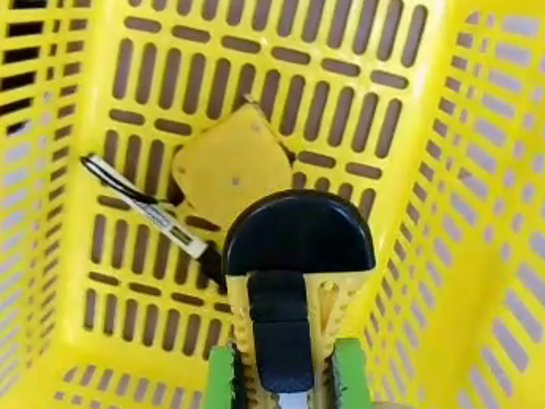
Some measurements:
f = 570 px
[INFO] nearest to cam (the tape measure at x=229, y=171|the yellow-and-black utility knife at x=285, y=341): the yellow-and-black utility knife
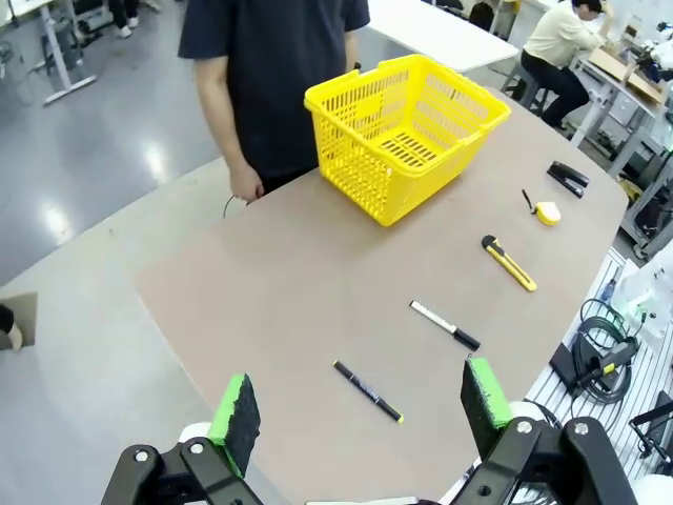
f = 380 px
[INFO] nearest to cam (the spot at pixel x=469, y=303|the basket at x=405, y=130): the spot at pixel x=469, y=303
